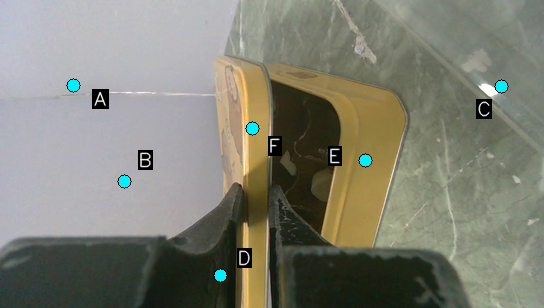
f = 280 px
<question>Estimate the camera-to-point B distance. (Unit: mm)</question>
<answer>Approximately 392 mm</answer>
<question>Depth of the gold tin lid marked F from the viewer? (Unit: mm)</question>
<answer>Approximately 126 mm</answer>
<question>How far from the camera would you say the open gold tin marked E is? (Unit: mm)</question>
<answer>Approximately 173 mm</answer>
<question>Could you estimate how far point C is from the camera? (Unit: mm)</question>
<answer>Approximately 135 mm</answer>
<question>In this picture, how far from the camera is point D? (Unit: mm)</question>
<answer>Approximately 66 mm</answer>
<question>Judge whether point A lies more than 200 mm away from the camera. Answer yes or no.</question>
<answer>Yes</answer>
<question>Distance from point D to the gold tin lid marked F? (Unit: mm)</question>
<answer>Approximately 72 mm</answer>
